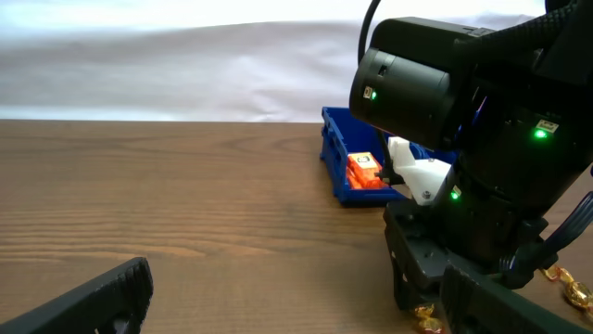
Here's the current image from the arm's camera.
The real-world distance between the gold candy seen at x=570, y=289 and pixel x=186, y=25 is approximately 62.5 cm.
The image puts pixel x=488, y=301 at a depth of 7.1 cm.
The camera sees the gold candy seen at x=570, y=289 at a depth of 29.3 cm.
When pixel x=153, y=206 and pixel x=283, y=89 are compared by camera distance, the farther is pixel x=283, y=89.
